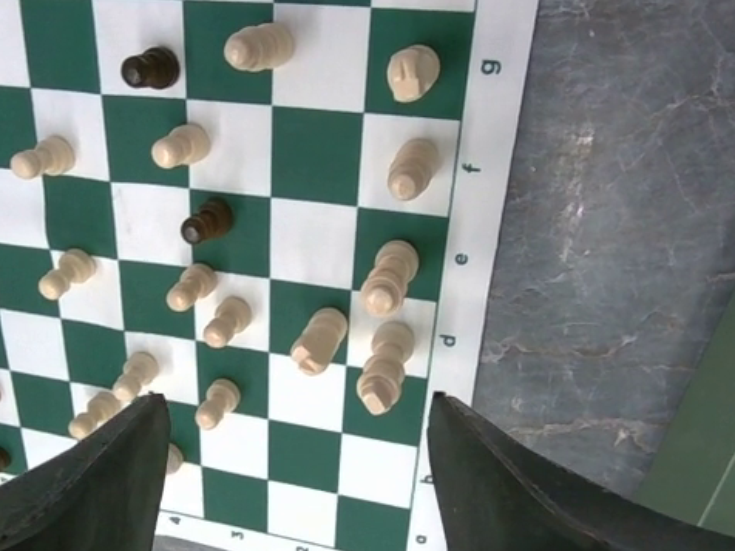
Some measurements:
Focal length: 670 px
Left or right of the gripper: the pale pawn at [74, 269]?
left

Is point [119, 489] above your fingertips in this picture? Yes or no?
no

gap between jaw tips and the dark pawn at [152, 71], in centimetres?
16.5 cm

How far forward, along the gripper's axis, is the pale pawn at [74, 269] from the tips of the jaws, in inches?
5.4 in

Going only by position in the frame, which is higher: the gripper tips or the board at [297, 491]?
the gripper tips

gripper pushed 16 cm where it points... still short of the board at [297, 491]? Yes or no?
no

